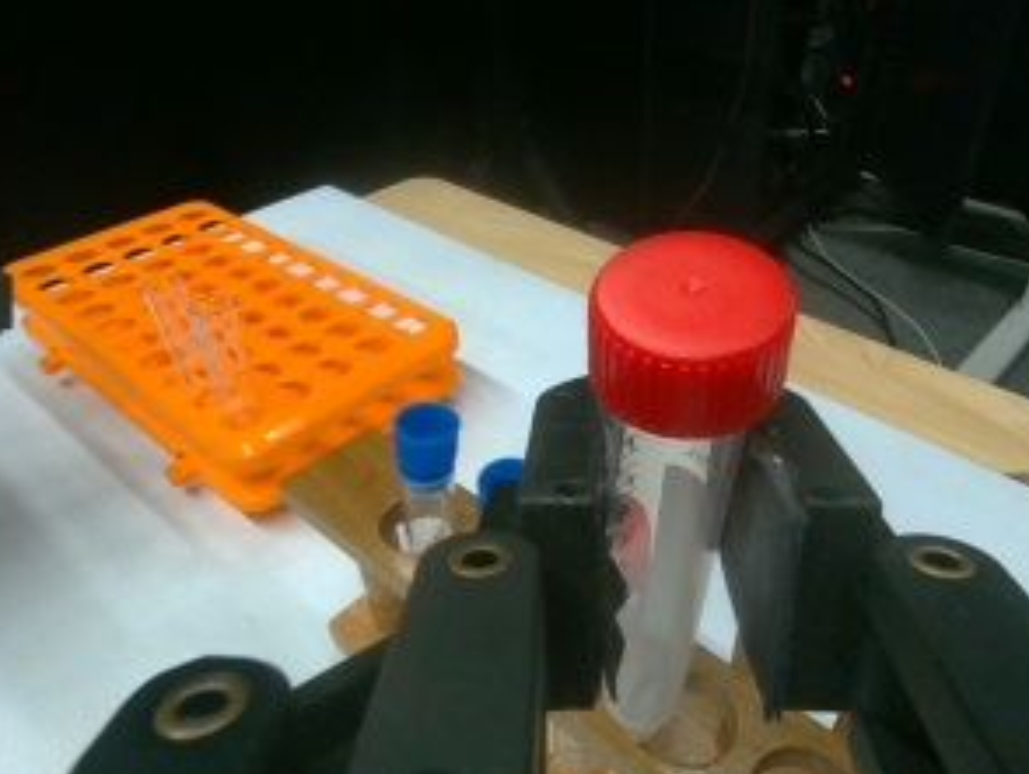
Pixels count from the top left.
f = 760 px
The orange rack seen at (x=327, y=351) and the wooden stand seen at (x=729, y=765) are 26 cm apart.
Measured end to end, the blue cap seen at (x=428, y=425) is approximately 2 cm.
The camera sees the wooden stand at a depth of 16 cm.
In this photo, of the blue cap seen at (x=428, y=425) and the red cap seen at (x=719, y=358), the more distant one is the blue cap.
